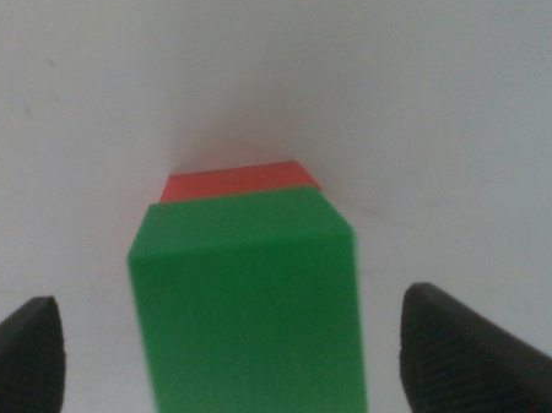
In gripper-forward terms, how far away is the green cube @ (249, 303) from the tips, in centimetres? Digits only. 0.6
